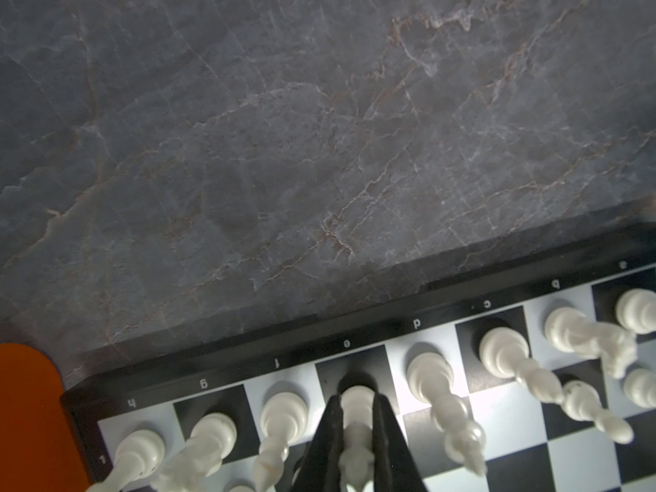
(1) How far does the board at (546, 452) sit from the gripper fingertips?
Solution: 0.101 metres
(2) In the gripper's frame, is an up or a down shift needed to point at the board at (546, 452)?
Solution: down
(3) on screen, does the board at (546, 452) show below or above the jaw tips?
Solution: below
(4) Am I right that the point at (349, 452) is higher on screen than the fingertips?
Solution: no
